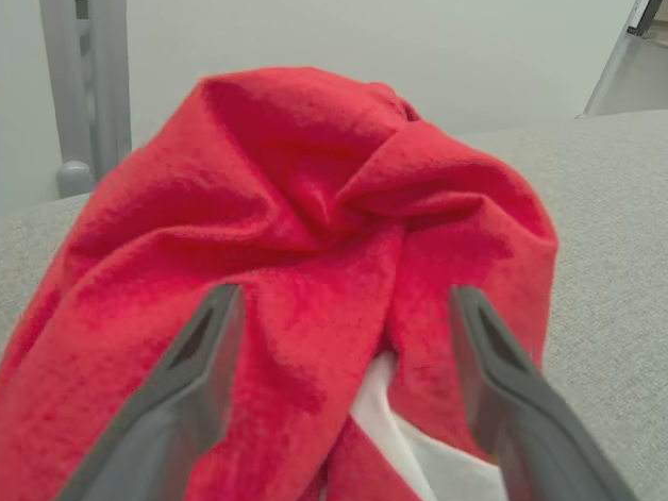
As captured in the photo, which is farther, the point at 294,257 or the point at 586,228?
the point at 586,228

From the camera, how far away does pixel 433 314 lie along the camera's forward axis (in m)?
0.13

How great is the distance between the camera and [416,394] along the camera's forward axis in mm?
126

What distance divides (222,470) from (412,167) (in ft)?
0.28

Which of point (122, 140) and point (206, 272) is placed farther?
point (122, 140)

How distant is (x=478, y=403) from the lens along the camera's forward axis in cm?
8.5

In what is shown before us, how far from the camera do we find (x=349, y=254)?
5.59 inches

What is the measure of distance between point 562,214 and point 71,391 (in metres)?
0.39

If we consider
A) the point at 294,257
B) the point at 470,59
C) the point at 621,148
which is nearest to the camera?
the point at 294,257

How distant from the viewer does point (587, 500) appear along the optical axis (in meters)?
0.06

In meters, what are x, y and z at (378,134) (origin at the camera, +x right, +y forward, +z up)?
(0.012, 0.142, 0.031)

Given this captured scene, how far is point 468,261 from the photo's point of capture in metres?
0.14

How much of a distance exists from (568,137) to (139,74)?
491 millimetres

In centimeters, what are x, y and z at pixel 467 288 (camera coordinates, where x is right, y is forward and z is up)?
(2.7, 10.5, -0.8)

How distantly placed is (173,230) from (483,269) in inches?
3.15

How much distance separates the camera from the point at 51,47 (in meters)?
0.52

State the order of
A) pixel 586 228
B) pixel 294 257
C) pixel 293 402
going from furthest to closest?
pixel 586 228
pixel 294 257
pixel 293 402

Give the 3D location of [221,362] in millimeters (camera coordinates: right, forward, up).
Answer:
(-20, 93, -20)

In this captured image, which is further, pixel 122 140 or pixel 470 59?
pixel 470 59

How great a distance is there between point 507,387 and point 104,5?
58.1cm

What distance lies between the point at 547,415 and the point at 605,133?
0.66m

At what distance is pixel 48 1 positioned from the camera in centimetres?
49.5

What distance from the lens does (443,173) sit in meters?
0.14
